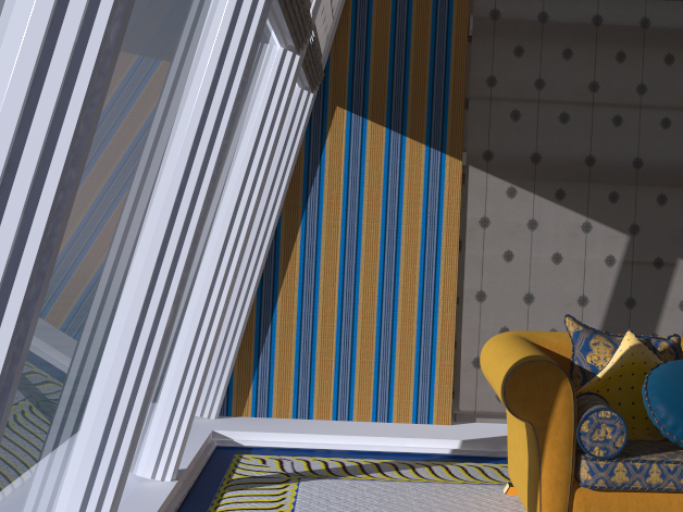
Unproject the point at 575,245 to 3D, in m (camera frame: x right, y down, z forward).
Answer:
(1.51, -0.07, 6.13)

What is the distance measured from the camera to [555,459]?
4047 millimetres

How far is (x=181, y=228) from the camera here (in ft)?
10.2

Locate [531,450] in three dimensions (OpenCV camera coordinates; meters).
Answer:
(0.82, 0.84, 4.15)

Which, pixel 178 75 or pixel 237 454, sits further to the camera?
pixel 178 75

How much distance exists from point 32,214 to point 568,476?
3.03 m

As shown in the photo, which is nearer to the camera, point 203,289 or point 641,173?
point 203,289

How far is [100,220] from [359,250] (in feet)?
54.9

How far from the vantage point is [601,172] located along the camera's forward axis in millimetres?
6111

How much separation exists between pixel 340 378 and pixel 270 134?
2.10 meters

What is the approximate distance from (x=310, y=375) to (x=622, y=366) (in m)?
2.33

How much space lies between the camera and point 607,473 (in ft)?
13.2

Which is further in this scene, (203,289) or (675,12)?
(675,12)

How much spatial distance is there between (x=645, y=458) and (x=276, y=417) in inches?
107

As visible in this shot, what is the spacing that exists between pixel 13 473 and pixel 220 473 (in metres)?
17.8

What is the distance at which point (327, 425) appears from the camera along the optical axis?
6021mm

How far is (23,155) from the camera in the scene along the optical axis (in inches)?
62.5

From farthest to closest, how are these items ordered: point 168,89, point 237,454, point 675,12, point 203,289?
point 168,89, point 675,12, point 237,454, point 203,289

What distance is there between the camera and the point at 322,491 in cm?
487

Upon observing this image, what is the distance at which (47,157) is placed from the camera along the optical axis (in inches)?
63.0

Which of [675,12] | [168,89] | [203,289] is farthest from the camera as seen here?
[168,89]

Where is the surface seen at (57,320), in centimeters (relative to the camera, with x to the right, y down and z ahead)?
(-627, 141, 2169)

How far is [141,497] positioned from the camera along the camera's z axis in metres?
4.40
